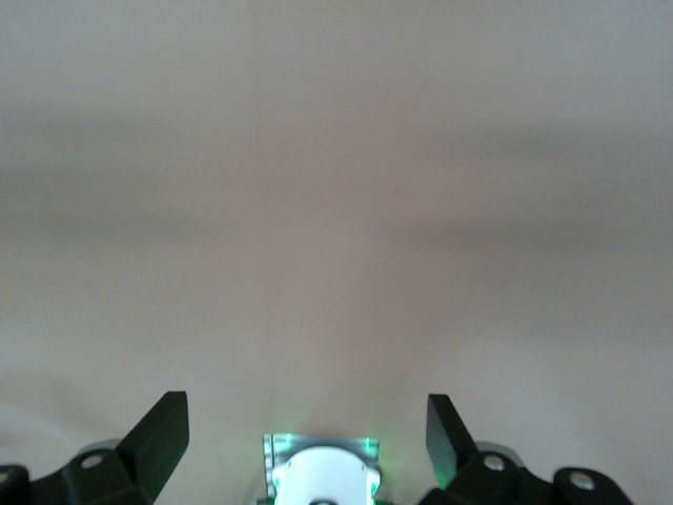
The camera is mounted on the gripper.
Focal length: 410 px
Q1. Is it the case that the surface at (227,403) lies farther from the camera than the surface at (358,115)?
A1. yes

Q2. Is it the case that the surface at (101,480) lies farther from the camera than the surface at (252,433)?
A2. no

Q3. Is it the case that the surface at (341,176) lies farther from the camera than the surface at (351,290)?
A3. no

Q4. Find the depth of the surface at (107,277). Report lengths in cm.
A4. 54.2 centimeters

